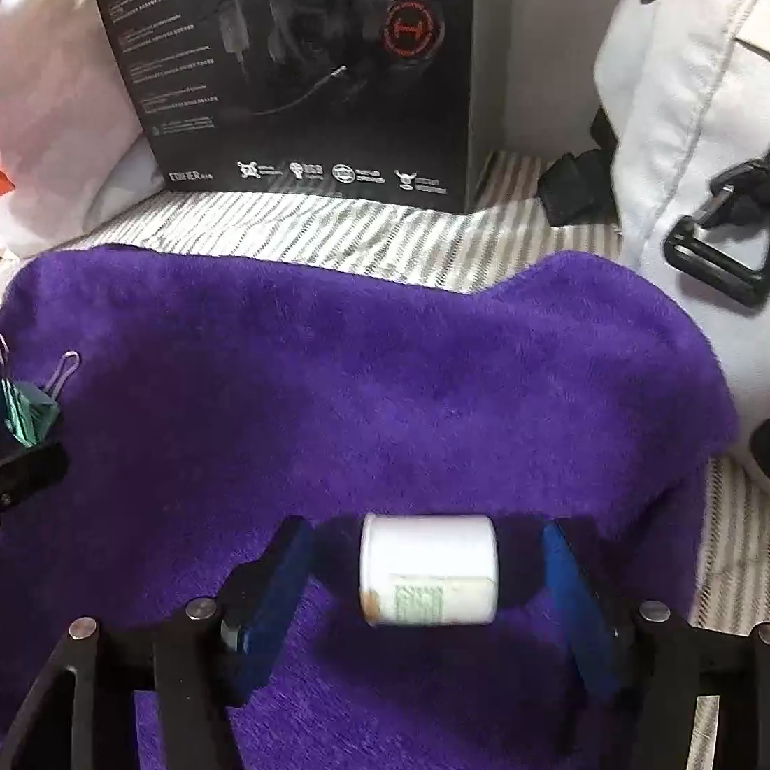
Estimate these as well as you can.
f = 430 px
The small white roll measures 3 centimeters across.
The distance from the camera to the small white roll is 9 centimeters.
